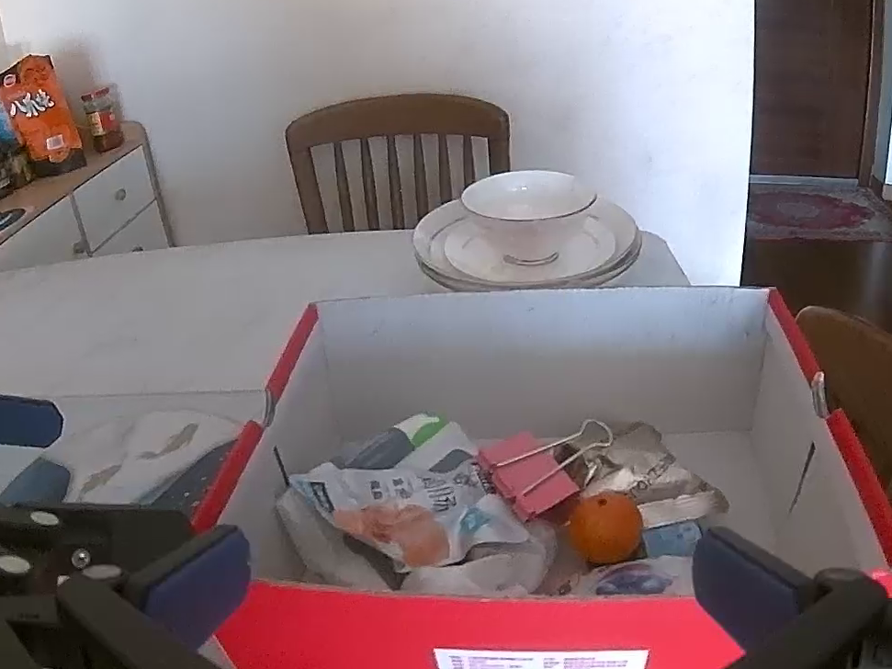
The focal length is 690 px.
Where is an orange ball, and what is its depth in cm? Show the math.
Location: (604, 527)
Edge pixels: (569, 528), (642, 528)
Apparent span = 642 − 569 = 73 px
Actual span ≈ 3.5 cm
Depth = focal length × actual span ÷ apparent span = 690 × 3.5 ÷ 73 = 33.1 cm
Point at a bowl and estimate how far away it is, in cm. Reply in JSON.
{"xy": [527, 228], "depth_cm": 53.5}
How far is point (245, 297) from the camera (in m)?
0.656
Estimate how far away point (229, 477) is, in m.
0.286
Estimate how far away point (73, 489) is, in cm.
43.9
